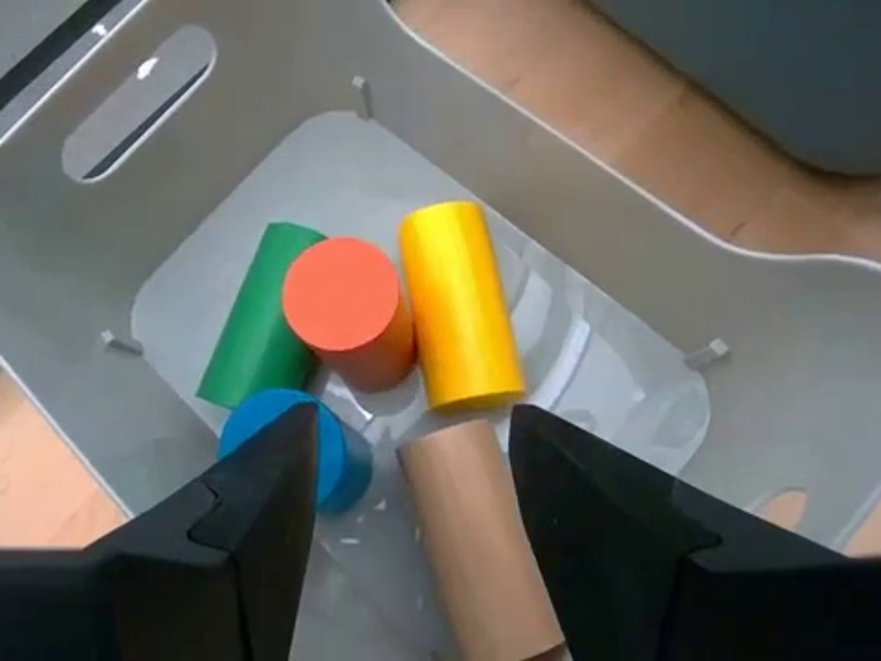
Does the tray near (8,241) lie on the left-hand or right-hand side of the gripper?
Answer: left
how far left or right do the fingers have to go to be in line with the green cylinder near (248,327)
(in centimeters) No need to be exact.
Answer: left 4 cm
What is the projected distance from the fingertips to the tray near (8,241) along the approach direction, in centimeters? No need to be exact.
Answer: 7 cm
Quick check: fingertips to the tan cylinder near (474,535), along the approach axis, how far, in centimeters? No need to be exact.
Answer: 3 cm
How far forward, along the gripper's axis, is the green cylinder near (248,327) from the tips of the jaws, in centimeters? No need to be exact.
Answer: 8 cm
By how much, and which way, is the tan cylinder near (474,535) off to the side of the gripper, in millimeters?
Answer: right 20 mm
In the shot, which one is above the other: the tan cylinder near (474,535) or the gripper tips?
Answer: the gripper tips
